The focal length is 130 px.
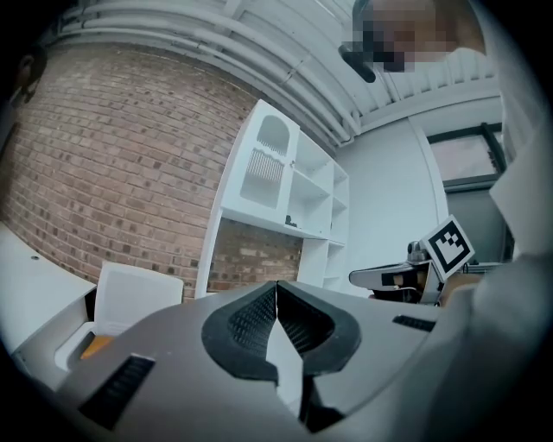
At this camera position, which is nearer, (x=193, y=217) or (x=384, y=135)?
(x=193, y=217)

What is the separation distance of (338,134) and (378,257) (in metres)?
1.439

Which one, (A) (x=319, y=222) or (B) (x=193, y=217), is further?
(A) (x=319, y=222)

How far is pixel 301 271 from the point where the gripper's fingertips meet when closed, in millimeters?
943

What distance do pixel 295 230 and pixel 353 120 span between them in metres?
1.385

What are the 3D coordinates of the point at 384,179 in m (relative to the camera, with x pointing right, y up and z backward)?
(1.114, 0.408, -1.089)

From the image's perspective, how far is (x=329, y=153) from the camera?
1606 millimetres

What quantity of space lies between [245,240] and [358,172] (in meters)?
1.448

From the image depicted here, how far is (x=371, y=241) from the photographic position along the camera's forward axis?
3.462 ft

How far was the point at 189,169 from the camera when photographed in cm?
65.0

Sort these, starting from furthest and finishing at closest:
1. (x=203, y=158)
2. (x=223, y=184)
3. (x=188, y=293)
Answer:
(x=203, y=158) → (x=188, y=293) → (x=223, y=184)

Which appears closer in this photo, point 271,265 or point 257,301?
point 257,301

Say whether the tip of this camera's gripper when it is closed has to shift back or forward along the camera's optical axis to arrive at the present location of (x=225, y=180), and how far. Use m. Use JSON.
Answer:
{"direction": "forward", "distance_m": 0.420}

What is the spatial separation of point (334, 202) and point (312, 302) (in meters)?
1.039

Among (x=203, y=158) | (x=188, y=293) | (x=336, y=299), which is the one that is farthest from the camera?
(x=203, y=158)

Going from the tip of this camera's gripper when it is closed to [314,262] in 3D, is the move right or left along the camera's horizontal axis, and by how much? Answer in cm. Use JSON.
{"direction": "right", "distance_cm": 27.0}

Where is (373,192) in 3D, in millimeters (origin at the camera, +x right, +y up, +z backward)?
(1008, 265, -1150)

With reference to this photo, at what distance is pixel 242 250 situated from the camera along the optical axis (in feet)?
2.672

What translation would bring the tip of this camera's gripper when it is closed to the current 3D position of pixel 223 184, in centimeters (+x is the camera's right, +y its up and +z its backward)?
(-23.8, 20.4, -43.0)

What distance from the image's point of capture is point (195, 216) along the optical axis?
0.665m

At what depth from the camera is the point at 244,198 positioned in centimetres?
50.1

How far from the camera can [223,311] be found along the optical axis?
0.198 ft

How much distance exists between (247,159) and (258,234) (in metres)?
0.521

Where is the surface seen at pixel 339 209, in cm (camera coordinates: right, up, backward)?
(56.3, 8.3, -109.3)

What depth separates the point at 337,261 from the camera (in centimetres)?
99.2

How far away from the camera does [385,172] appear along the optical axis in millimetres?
1085

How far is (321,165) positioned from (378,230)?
801 mm
